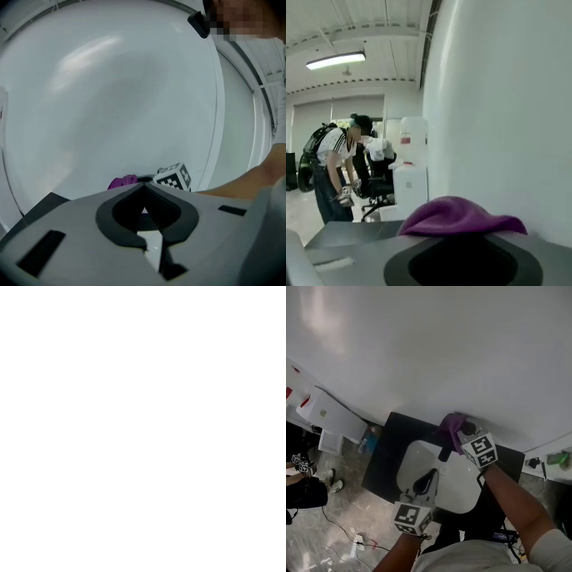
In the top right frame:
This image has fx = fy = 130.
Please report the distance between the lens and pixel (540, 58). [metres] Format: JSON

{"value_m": 0.071}

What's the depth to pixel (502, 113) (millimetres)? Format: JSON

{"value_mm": 123}

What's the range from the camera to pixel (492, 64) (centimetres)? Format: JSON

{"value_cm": 14.3}

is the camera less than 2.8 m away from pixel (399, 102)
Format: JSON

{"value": false}

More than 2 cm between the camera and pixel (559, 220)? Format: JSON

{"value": true}

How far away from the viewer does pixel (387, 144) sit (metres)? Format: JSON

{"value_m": 2.324}

